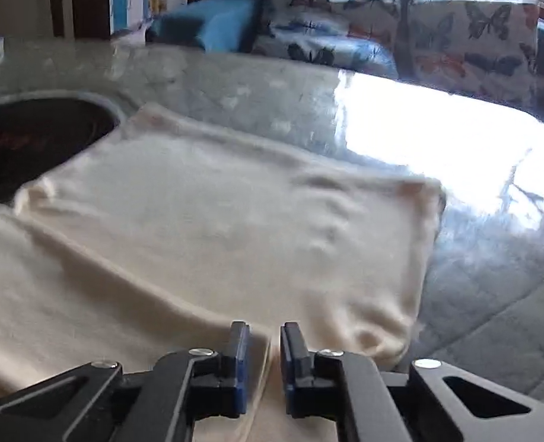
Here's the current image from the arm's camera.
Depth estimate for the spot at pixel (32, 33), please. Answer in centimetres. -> ~231.9 centimeters
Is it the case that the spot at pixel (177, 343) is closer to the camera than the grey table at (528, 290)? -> yes
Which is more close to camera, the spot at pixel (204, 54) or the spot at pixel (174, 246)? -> the spot at pixel (174, 246)
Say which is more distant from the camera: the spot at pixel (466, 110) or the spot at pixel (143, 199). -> the spot at pixel (466, 110)
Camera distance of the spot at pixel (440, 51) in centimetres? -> ~169.7 centimeters
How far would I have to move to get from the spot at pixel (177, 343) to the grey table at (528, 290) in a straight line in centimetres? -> ~22.8 centimeters
